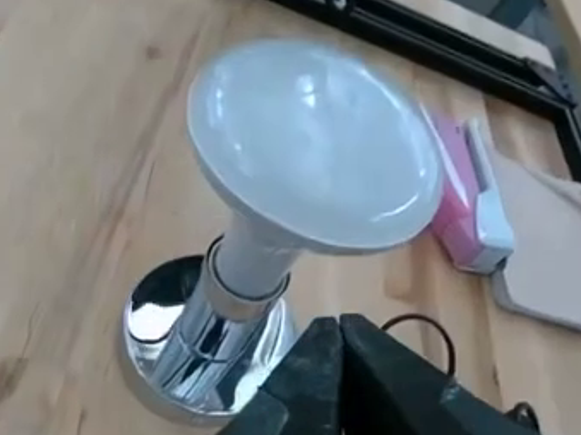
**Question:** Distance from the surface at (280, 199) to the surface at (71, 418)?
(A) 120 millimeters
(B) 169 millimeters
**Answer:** B

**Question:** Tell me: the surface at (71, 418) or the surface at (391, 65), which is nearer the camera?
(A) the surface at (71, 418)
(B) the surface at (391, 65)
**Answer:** A

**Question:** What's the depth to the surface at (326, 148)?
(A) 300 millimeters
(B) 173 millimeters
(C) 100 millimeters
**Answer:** B

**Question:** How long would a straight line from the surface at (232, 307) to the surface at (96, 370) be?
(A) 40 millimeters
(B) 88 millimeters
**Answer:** B

